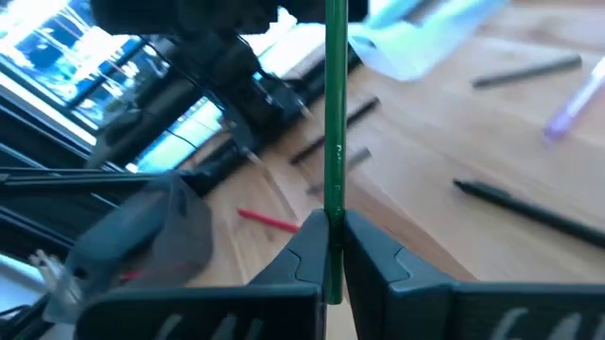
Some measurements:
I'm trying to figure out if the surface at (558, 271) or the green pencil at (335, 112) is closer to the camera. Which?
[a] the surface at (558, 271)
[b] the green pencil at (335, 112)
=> b
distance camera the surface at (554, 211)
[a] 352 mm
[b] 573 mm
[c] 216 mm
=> c
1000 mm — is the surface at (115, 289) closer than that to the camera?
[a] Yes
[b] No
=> a
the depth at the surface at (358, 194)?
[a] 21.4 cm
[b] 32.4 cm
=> b
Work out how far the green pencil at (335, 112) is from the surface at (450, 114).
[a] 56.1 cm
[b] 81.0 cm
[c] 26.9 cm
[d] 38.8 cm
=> c
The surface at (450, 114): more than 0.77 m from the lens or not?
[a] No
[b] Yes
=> a
